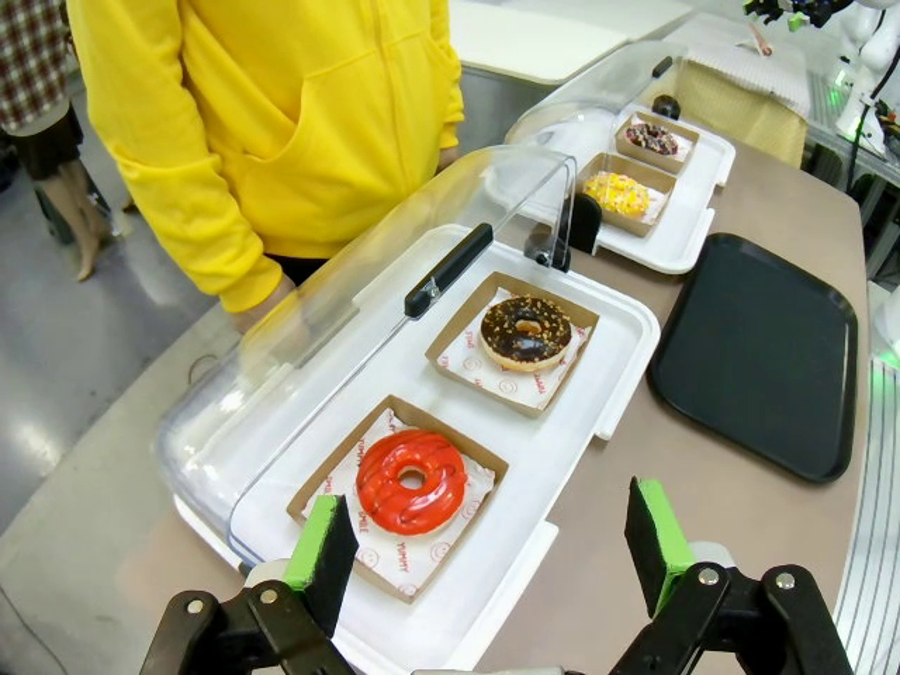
<question>What does the red-iced donut at (404,509) measure across in cm? Roughly is fine.</question>
<answer>9 cm</answer>
